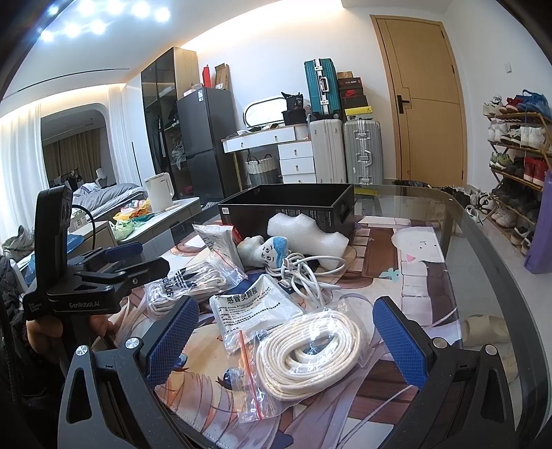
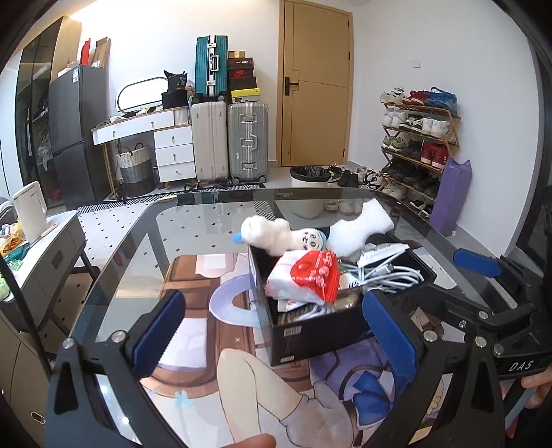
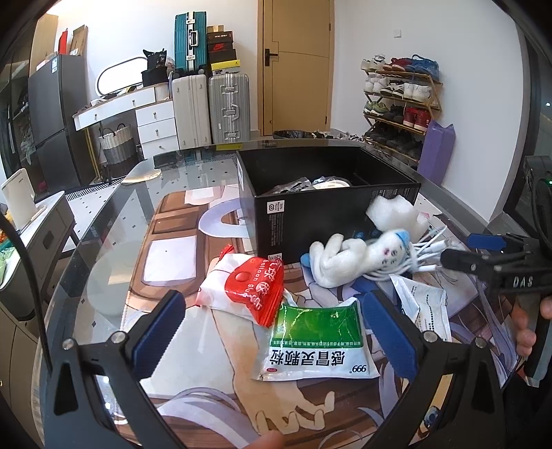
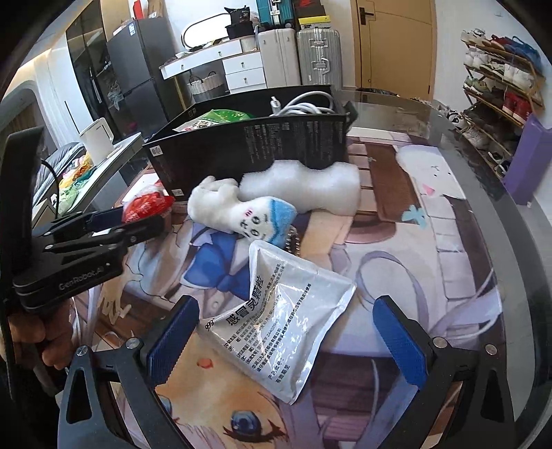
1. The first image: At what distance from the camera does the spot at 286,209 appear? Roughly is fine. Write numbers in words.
twenty-five centimetres
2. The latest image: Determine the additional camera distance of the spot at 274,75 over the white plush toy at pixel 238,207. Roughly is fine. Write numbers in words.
one hundred twenty-five centimetres
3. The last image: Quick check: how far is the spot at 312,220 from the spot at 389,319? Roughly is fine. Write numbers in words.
ten centimetres
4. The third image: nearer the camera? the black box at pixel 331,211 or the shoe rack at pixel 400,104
the black box
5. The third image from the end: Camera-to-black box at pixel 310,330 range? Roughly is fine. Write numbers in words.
fourteen centimetres
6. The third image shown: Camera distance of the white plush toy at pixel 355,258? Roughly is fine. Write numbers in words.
sixteen centimetres
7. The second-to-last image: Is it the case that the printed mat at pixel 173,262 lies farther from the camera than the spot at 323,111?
nope
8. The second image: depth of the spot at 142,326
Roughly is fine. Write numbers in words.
seven centimetres
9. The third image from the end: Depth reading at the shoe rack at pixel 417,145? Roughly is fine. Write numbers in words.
one hundred thirty-one centimetres
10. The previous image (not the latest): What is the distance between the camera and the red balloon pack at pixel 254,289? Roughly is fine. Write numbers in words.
fourteen centimetres
